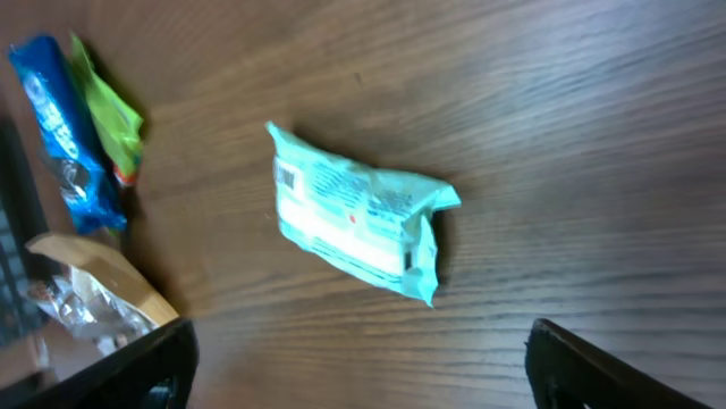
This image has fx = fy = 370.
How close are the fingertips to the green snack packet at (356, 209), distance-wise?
About 10.1 centimeters.
